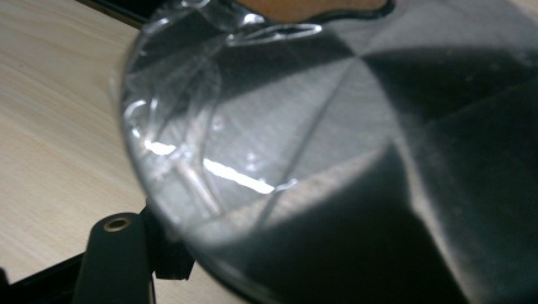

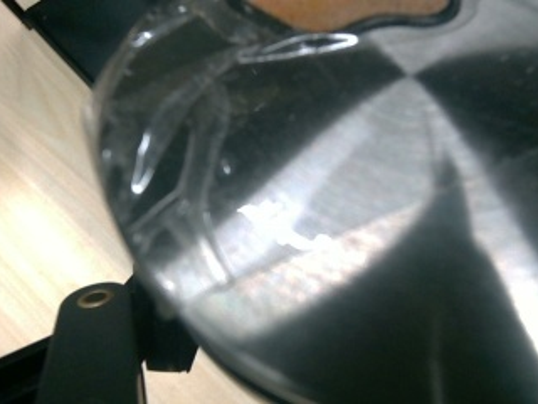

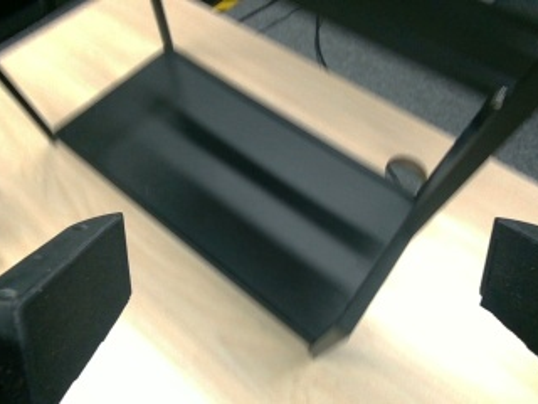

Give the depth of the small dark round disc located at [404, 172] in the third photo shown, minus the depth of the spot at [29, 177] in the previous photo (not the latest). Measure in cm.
24.0
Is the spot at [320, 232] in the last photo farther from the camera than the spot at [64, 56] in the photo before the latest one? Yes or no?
Yes
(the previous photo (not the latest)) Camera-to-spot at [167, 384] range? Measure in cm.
26.1
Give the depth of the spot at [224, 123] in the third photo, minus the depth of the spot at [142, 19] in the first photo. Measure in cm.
22.2
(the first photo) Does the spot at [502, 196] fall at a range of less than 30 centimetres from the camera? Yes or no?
Yes
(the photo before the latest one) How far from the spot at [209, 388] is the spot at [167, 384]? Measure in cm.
2.9
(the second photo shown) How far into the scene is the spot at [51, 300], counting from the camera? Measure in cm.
25.1
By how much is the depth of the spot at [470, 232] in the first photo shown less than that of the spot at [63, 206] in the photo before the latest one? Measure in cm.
8.0
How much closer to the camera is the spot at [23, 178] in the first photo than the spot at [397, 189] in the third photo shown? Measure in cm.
23.8
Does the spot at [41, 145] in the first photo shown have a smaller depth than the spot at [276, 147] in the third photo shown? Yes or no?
Yes
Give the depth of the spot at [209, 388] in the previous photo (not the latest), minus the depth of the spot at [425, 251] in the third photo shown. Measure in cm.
-17.5
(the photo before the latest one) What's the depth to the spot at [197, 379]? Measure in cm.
26.3
